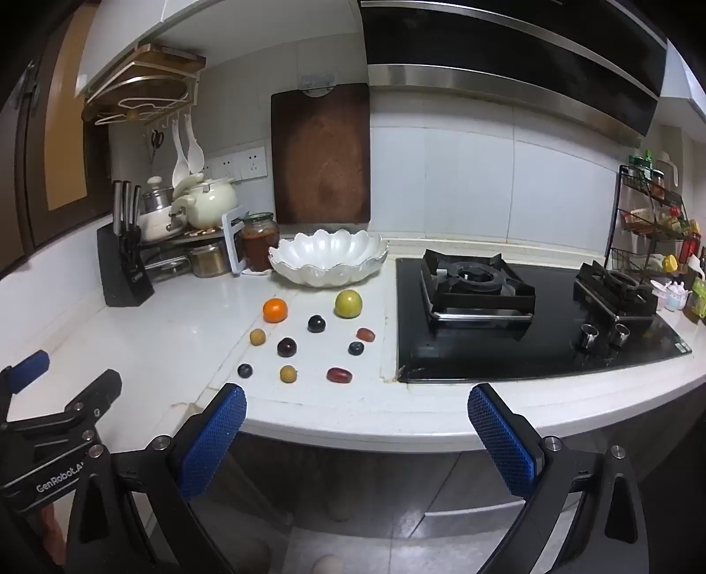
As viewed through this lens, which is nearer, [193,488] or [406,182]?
[193,488]

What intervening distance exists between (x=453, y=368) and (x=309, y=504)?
1.427ft

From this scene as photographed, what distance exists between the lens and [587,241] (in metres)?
0.648

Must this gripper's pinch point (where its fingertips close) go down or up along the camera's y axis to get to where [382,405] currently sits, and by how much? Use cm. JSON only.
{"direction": "down", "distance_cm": 8.3}

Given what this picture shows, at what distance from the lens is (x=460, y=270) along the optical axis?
20.77 inches

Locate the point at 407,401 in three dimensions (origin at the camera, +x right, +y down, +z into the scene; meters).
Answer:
(0.060, 0.116, 0.305)

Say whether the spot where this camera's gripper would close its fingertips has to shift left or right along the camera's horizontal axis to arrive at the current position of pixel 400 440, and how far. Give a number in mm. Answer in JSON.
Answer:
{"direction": "right", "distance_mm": 46}

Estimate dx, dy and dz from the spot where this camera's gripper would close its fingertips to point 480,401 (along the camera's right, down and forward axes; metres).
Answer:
(0.048, 0.002, -0.034)

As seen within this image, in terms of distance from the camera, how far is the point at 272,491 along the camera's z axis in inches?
17.74

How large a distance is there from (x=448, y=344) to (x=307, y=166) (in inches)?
22.12

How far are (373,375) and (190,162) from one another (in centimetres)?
73.7

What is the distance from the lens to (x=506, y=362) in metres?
0.342

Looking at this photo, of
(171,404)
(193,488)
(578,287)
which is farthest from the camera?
(578,287)

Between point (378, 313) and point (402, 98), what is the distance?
0.555 metres

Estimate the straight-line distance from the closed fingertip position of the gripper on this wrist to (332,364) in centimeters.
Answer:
24.9

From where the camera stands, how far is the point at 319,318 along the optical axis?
17.09 inches

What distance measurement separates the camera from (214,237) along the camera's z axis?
622mm

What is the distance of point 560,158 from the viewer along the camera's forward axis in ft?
1.789

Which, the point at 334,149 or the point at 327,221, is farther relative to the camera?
the point at 327,221

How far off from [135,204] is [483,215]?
0.925 meters

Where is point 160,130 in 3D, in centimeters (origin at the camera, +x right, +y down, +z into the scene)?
(-59.3, -52.3, 53.2)

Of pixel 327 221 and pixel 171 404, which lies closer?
pixel 171 404

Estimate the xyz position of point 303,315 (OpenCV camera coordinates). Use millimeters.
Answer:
(-96, 22, 485)

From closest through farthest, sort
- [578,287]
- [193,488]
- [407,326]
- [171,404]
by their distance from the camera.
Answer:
1. [193,488]
2. [171,404]
3. [407,326]
4. [578,287]

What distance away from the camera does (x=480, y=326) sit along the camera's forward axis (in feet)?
1.389

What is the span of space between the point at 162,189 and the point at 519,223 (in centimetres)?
104.1

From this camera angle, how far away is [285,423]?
0.282 metres
